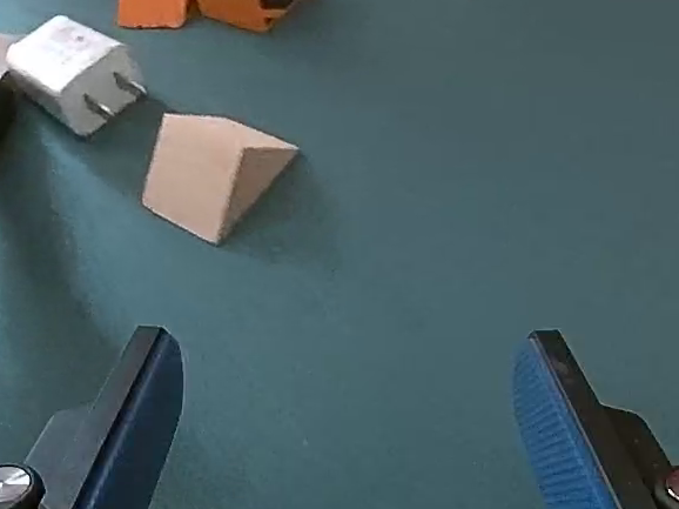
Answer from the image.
**Question:** Poking the adapter so it moves away from the image's vertical centre line: right or left side?
**Answer:** right

**Question:** Sorting the image centre and the adapter by x descending, which comes first, the object or the centre?
**Answer:** the centre

